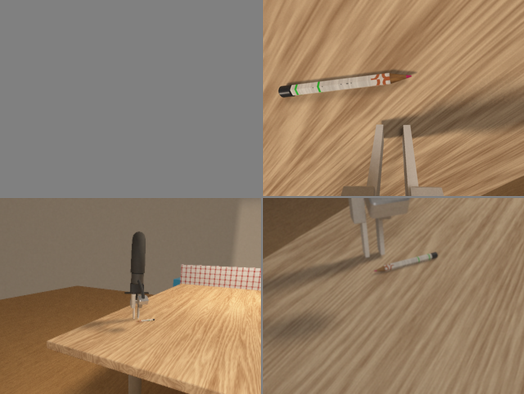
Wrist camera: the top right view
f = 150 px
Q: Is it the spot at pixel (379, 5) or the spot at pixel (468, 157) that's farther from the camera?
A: spot at pixel (468, 157)
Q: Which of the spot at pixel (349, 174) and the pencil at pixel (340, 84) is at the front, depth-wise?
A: pencil at pixel (340, 84)
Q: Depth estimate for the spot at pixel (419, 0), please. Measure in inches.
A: 3.4
